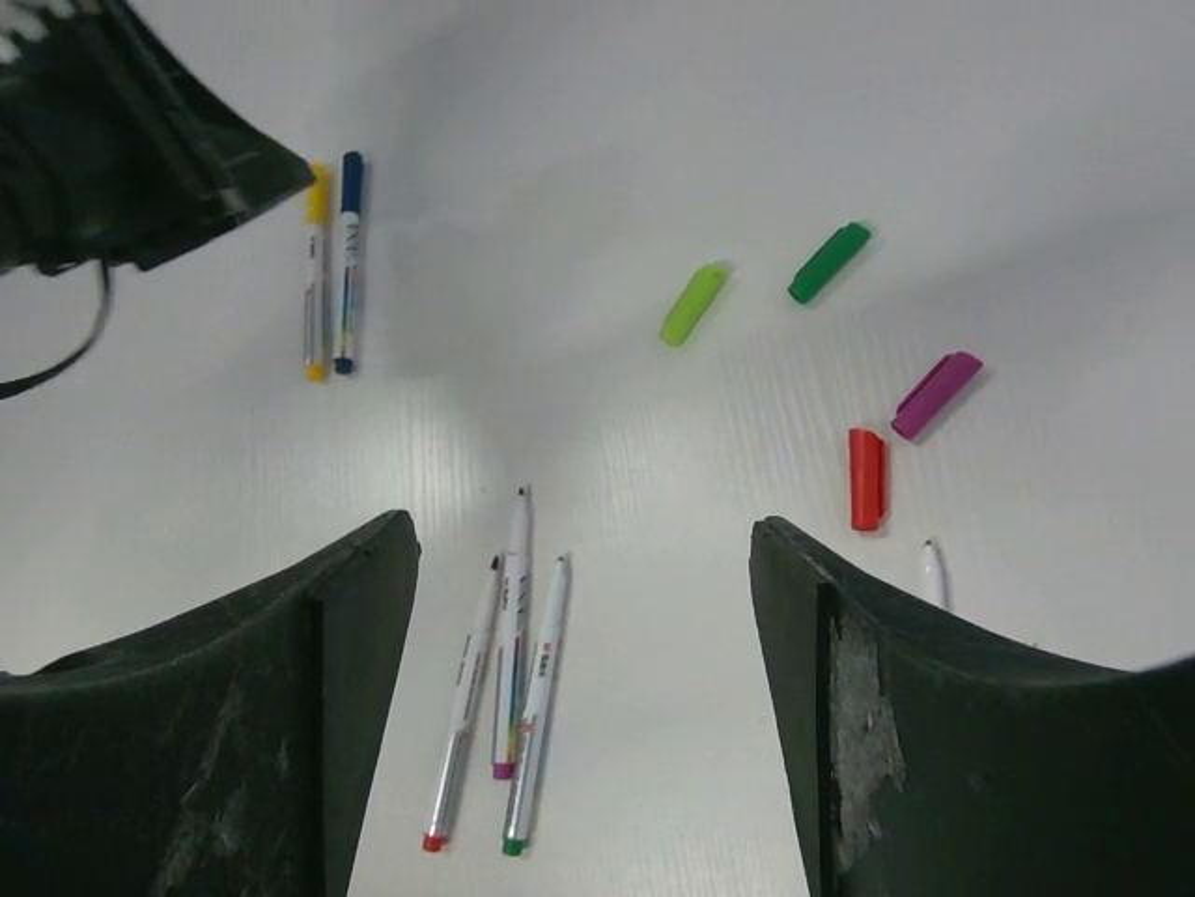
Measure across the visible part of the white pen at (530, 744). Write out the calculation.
Actual span ≈ 13.2 cm
Opposite edges: (512, 855), (562, 555)
Apparent span = √((562 − 512)² + (855 − 555)²) = 304 px
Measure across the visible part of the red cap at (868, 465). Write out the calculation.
Actual span ≈ 4.1 cm
Opposite edges: (868, 430), (868, 531)
Apparent span = 531 − 430 = 101 px
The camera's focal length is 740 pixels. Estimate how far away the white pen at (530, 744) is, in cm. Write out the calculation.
Depth = focal length × actual span / apparent span = 740 × 13.2 / 304 = 32.1 cm
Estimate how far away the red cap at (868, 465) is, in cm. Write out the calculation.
Depth = focal length × actual span / apparent span = 740 × 4.1 / 101 = 30.0 cm
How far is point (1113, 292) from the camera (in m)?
0.29
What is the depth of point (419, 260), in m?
0.42
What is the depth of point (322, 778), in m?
0.10
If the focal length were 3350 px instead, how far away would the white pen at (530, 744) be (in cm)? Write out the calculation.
Depth = focal length × actual span / apparent span = 3350 × 13.2 / 304 = 145.5 cm
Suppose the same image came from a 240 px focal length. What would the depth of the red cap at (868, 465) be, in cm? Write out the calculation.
Depth = focal length × actual span / apparent span = 240 × 4.1 / 101 = 9.7 cm
